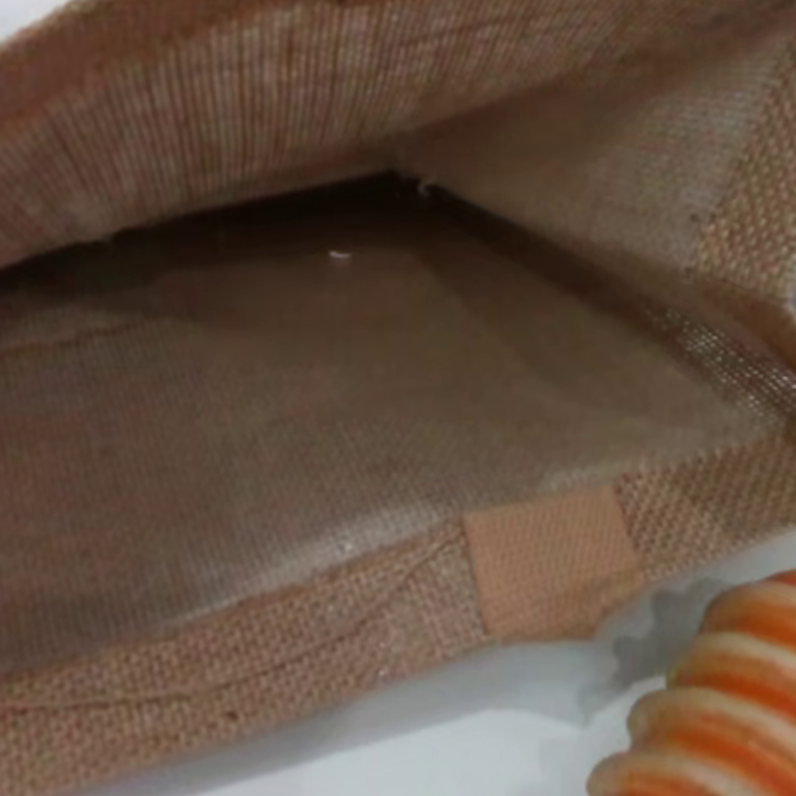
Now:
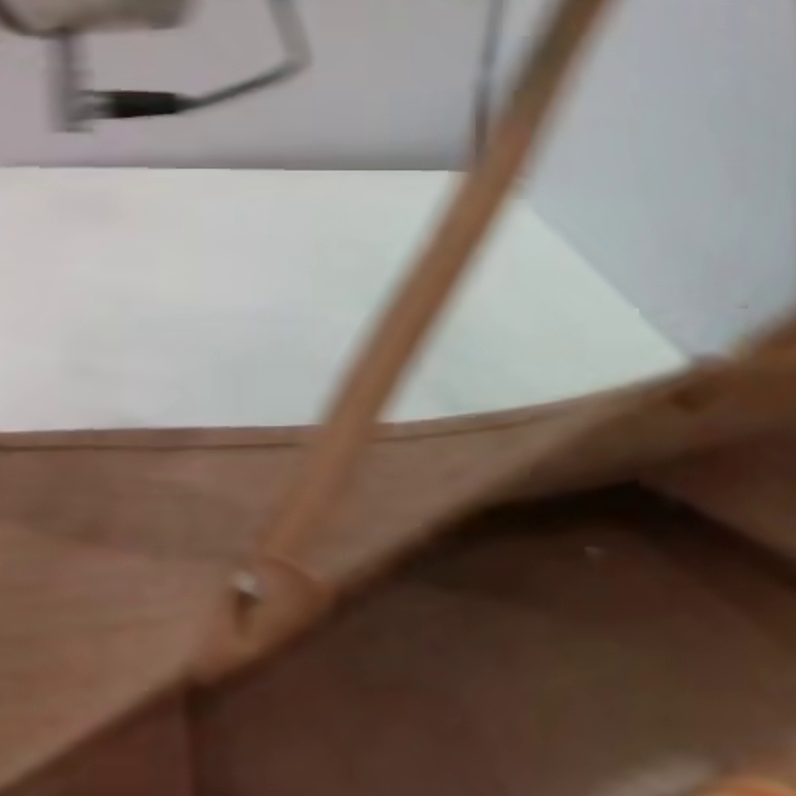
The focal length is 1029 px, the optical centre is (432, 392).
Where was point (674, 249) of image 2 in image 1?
out of view
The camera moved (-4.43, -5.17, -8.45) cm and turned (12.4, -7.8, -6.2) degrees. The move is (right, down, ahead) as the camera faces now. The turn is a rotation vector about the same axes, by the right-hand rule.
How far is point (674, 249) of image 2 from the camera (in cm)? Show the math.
Match in image 1: out of view, so can't triangulate
Depth ≈ 65.6 cm
